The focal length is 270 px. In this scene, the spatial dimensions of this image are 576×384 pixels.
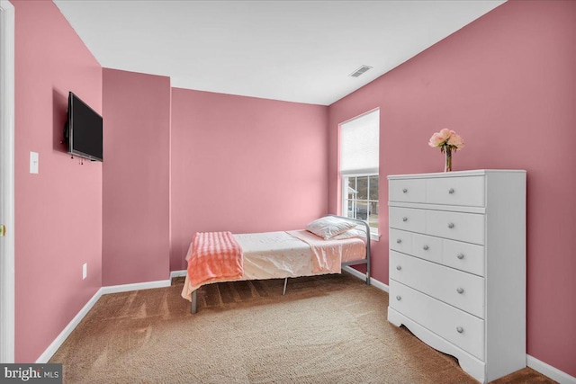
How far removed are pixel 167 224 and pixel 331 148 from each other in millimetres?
2934

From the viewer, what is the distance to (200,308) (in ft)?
9.53

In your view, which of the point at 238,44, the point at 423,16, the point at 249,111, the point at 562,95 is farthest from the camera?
the point at 249,111

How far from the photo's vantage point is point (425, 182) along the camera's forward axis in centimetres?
228

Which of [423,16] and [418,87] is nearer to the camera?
[423,16]

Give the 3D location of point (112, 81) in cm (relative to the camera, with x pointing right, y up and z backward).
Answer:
(-219, 138, -335)

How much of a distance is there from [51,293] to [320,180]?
3827 millimetres

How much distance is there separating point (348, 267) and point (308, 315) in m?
1.55

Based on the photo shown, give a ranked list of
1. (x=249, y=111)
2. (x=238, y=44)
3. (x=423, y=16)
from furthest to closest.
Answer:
(x=249, y=111) → (x=238, y=44) → (x=423, y=16)

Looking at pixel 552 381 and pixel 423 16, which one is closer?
pixel 552 381

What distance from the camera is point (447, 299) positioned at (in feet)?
6.72

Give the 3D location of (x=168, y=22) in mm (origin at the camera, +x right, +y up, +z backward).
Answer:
(-1064, 1518, -2402)

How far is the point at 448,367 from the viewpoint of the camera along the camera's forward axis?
77.5 inches

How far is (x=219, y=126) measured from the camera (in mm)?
4238

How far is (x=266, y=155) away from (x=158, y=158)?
1.67 m

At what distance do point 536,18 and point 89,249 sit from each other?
451cm

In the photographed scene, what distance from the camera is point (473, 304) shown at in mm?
1860

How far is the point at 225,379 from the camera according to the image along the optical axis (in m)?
1.85

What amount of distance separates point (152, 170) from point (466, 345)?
3696 millimetres

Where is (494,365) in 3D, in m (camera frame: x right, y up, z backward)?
(1.41, -1.19, -1.84)

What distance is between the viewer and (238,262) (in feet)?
9.72

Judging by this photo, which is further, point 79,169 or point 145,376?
point 79,169

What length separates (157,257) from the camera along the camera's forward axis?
3539 mm
